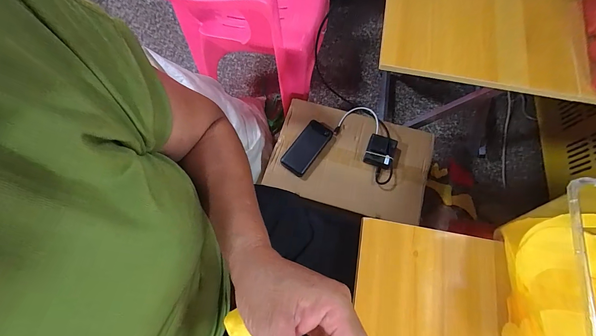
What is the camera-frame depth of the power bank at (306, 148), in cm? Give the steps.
Opposite edges: (325, 124), (289, 170)
Real size across the view ≈ 15.9 cm
Size in the image = √((325 - 289)² + (170 - 124)²) = 58 px
Focal length ≈ 280 px
Depth = focal length × real size / size in the image = 280 × 15.9 / 58 = 76.8 cm
